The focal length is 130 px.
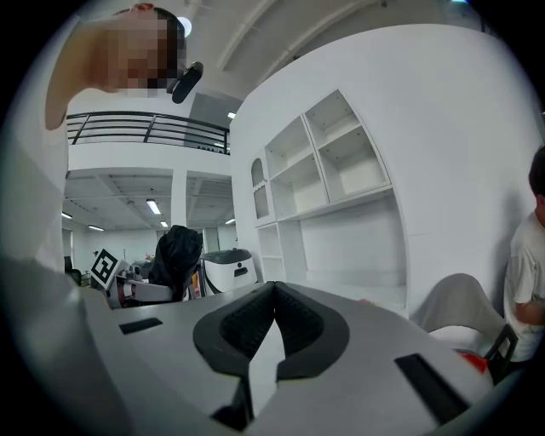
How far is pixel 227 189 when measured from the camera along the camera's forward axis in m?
2.955

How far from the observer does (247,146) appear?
1.749 m

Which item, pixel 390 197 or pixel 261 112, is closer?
pixel 390 197

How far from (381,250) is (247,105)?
2771 mm

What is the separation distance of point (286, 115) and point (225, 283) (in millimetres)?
1801

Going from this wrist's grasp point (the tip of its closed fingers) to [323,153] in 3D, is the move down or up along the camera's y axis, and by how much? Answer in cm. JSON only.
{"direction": "up", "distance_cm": 41.8}

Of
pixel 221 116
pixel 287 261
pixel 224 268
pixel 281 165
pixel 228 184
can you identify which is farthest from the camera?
pixel 221 116

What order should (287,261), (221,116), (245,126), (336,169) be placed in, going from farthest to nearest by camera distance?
(221,116), (245,126), (287,261), (336,169)

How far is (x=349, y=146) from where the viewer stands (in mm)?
615

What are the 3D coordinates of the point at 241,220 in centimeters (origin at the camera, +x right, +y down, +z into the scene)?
(-49.6, 5.1, 189.7)

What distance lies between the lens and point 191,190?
2.630 metres

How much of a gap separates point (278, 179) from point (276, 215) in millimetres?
283

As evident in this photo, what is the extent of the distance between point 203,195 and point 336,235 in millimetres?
3209

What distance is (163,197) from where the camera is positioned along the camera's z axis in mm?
2507

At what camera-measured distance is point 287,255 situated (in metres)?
0.892

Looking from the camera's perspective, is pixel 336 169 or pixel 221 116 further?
pixel 221 116

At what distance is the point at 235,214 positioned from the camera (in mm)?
2094

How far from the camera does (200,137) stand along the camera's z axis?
7.262 ft

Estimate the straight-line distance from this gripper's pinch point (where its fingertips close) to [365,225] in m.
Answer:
0.782

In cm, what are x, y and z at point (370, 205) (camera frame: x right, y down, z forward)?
(55.6, -7.0, 64.5)

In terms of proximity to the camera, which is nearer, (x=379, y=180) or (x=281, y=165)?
(x=379, y=180)

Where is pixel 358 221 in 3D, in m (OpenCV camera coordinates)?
(0.510, 0.026, 0.703)

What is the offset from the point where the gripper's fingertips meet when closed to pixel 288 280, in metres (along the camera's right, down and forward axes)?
(0.104, 0.390, 0.741)

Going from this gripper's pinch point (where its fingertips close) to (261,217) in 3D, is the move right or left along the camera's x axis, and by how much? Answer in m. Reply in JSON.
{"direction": "left", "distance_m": 0.102}

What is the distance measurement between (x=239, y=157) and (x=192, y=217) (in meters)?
3.928

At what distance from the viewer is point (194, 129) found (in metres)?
2.129

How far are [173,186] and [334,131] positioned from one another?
7.016 feet
